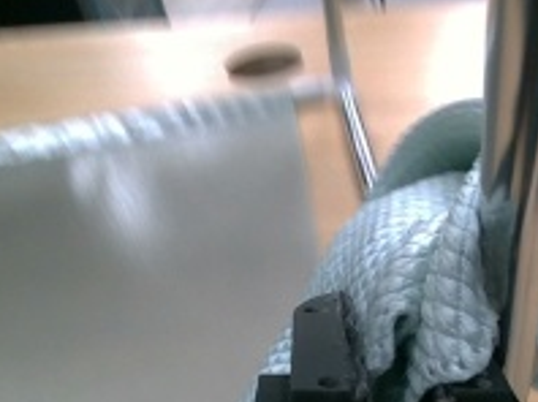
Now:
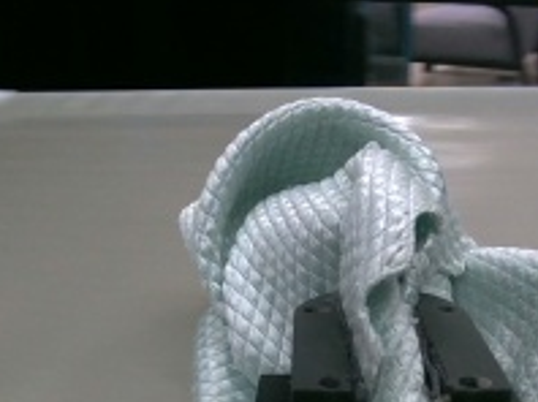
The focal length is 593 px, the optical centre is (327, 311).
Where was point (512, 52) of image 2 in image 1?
out of view
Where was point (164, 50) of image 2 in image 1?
out of view
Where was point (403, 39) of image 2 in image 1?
out of view
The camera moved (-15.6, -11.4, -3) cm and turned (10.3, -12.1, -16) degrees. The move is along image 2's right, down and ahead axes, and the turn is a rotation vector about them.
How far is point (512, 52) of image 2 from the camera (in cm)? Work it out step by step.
In image 1: out of view, so can't triangulate
Estimated depth: about 313.8 cm
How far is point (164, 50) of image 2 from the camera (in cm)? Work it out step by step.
In image 1: out of view, so can't triangulate
Estimated depth: about 134.2 cm
